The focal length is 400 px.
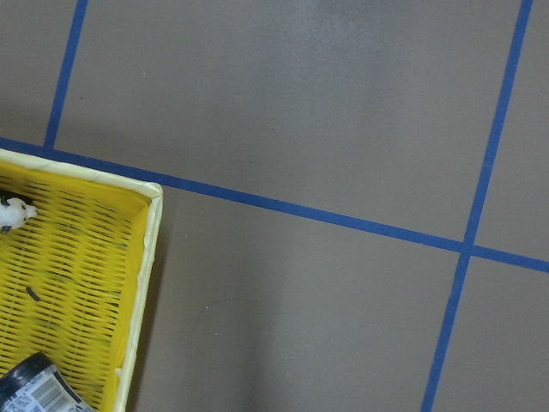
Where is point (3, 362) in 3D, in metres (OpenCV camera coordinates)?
(-0.254, 0.148, 0.368)

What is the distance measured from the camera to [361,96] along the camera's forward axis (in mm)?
369

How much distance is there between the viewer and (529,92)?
0.367 meters

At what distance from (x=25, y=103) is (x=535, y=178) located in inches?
19.06

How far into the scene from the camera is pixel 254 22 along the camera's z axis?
36.9 cm

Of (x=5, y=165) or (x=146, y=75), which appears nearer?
(x=5, y=165)

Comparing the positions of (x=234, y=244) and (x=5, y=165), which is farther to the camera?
(x=234, y=244)

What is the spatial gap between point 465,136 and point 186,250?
28.1cm

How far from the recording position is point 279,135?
37.0 cm

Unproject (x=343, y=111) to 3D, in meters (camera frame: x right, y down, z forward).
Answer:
(0.064, -0.087, 0.369)

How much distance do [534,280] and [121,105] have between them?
42.2 centimetres

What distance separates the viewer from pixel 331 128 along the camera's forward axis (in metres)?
0.370

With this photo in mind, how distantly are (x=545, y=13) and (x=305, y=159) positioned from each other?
261mm

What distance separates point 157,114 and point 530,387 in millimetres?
437

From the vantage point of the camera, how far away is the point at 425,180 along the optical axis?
370 mm

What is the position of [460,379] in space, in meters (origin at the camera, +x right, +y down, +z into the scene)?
(0.176, 0.166, 0.374)

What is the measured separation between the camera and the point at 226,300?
0.372m

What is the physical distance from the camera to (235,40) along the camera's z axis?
0.369 metres

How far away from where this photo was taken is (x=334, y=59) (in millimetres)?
369

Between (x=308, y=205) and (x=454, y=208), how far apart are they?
0.447 feet

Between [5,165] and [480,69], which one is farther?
[480,69]
